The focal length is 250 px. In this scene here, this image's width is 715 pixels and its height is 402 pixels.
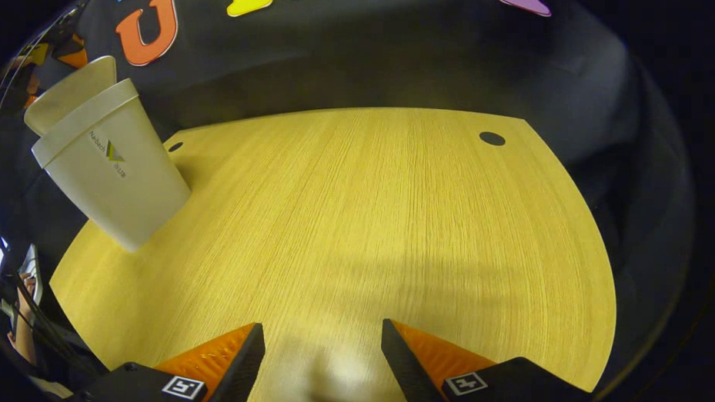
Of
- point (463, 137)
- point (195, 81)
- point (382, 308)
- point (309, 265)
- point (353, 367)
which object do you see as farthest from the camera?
point (195, 81)

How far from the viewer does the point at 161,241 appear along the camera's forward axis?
12.11 inches

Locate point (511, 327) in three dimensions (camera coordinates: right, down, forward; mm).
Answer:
(165, 139, 183)

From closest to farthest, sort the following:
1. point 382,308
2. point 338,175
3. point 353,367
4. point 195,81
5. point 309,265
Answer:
point 353,367 < point 382,308 < point 309,265 < point 338,175 < point 195,81

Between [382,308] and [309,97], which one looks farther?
[309,97]

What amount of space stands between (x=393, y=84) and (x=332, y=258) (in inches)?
17.14

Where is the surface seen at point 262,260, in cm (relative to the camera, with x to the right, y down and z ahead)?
(-11.3, 8.1, 27.4)

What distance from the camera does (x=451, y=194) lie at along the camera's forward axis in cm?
32.7

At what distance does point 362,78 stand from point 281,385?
1.967 feet

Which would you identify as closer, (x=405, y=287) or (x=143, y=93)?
(x=405, y=287)

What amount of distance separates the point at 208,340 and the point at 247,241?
15.5cm

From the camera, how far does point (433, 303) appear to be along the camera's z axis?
21.8 centimetres

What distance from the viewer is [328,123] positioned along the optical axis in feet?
1.703

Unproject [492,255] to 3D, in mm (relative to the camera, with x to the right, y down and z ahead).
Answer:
(159, 67, 249)

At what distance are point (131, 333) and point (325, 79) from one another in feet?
2.145

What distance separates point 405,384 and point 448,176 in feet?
1.057

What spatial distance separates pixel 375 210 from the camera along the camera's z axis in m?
0.318

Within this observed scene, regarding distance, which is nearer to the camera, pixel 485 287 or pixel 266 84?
pixel 485 287

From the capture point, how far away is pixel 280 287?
24.5 centimetres

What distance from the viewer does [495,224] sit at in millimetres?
281

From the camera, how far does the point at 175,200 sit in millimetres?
351

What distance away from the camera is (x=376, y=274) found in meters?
0.250

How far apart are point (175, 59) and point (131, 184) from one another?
1.472 ft
